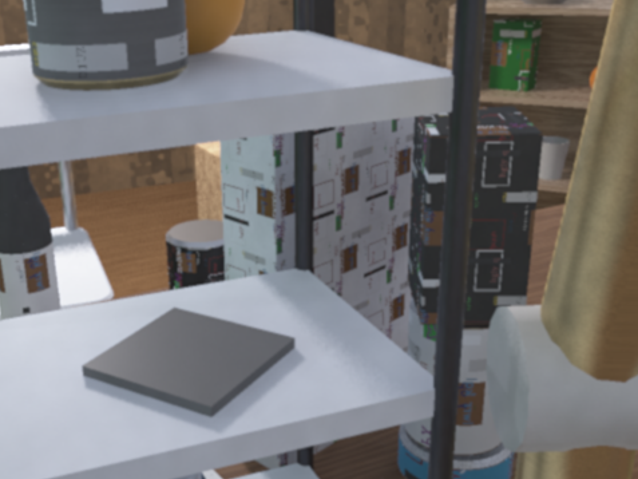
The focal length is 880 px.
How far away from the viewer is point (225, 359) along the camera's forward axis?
0.475 meters

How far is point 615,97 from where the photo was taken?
0.368 meters

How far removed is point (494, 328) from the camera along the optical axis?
49.7 centimetres

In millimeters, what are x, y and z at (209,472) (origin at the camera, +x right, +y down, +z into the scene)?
(-86, 183, 680)

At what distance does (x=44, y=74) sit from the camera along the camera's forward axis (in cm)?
39.0

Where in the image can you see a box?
(491, 216)

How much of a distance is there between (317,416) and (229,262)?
240mm

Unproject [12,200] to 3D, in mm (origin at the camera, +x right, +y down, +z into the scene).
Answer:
(-284, -37, 797)

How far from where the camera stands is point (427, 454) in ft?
2.149

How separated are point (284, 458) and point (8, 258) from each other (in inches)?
13.03

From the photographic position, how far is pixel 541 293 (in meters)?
1.008

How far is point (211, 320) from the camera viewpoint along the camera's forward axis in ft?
1.706

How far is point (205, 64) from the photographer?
0.445 metres
